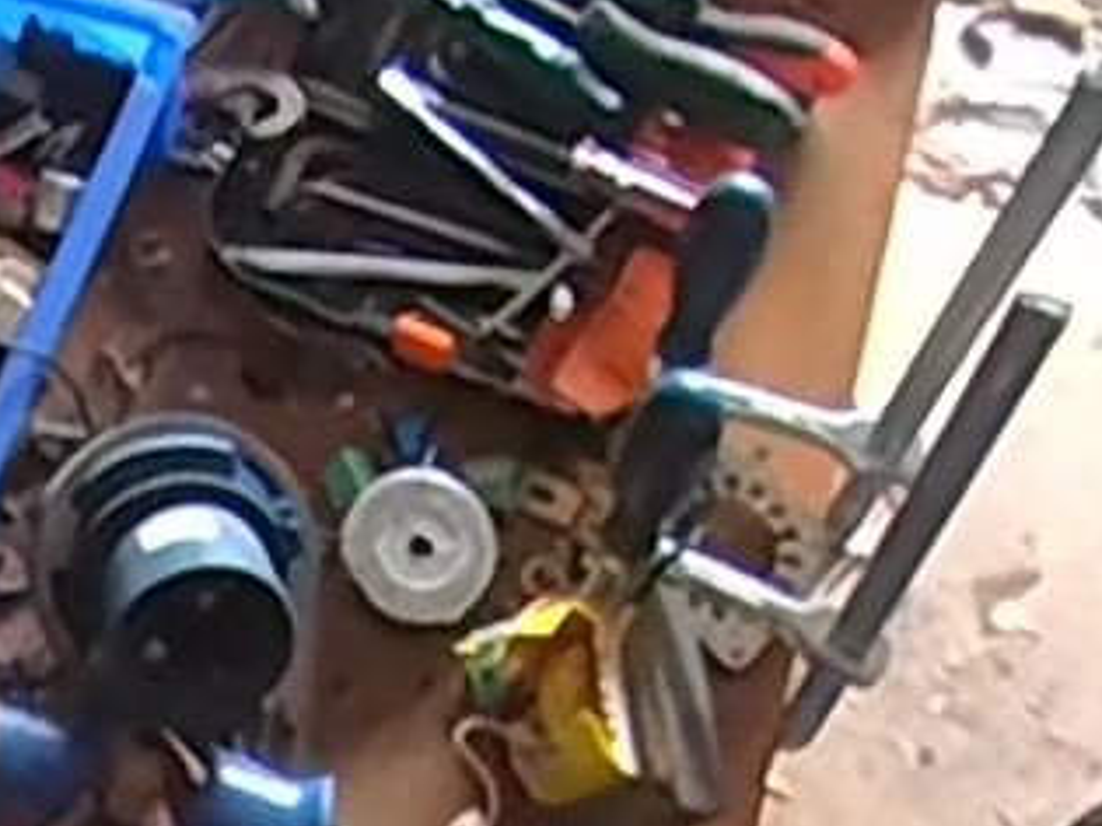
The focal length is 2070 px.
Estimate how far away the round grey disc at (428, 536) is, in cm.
86.2
